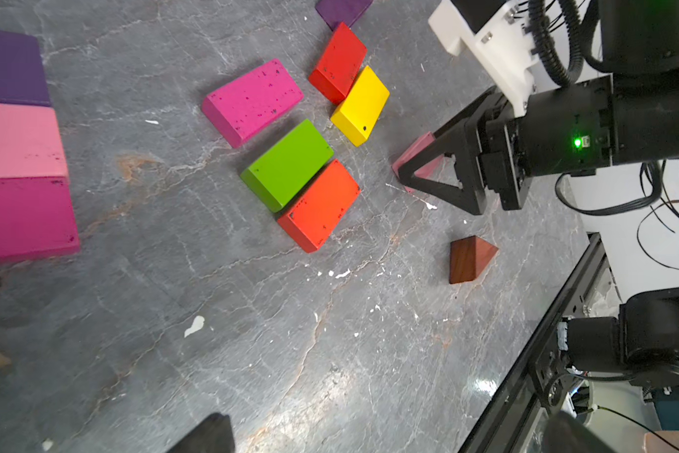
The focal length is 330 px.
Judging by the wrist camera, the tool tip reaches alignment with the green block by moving up.
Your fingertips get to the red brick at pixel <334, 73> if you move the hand 0.039 meters left, 0.077 meters up and 0.220 meters forward.
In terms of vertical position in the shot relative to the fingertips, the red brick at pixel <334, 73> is further up.
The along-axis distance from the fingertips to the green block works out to 0.145 meters.
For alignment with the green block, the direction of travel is left.
